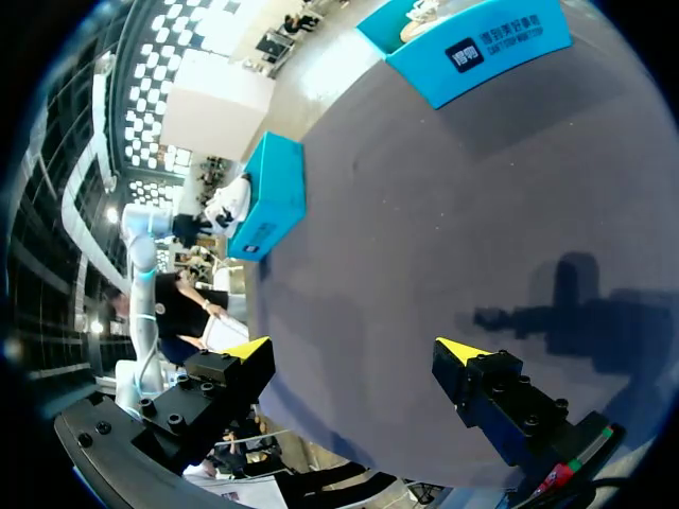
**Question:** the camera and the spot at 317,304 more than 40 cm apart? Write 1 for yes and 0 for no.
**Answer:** 1

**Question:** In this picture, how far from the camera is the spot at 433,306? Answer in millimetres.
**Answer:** About 301 mm.

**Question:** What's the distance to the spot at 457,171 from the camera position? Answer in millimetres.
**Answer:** I'd estimate 288 mm.

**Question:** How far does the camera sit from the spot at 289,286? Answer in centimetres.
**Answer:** Roughly 62.1 cm.

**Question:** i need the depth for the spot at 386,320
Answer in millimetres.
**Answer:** It's about 359 mm away.

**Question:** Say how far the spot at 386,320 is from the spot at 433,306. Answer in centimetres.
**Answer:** 8.9 cm

